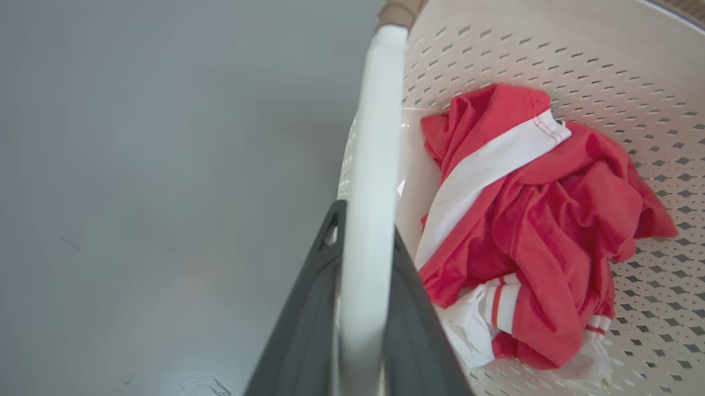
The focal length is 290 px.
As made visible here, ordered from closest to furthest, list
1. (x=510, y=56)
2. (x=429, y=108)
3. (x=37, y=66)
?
(x=510, y=56)
(x=429, y=108)
(x=37, y=66)

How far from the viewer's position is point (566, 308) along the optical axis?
169 mm

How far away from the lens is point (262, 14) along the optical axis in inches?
12.92

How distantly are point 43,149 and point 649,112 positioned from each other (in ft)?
1.629

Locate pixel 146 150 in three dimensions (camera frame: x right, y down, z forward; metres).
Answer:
(-0.207, -0.048, 0.279)

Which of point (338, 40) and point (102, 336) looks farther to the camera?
point (338, 40)

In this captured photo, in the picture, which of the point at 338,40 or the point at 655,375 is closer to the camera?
the point at 655,375

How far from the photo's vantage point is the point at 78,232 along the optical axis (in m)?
0.255

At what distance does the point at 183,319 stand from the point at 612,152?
38.1 centimetres

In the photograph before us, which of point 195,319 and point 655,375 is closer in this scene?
point 655,375

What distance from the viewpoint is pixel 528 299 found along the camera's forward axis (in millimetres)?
173

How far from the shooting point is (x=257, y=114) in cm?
31.8

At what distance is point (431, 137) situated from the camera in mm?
198

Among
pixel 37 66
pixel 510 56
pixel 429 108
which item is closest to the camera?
pixel 510 56

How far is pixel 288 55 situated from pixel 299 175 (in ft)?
0.475

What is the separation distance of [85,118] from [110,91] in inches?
1.39

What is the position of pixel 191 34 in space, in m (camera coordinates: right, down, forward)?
(-0.176, -0.179, 0.301)

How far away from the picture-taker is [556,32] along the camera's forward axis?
0.144 metres

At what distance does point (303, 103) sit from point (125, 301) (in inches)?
10.80

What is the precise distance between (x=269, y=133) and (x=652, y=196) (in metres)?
0.340

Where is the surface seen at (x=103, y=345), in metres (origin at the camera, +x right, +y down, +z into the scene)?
(-0.233, 0.139, 0.254)

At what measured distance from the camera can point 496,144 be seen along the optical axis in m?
0.173

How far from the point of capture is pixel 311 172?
332 mm
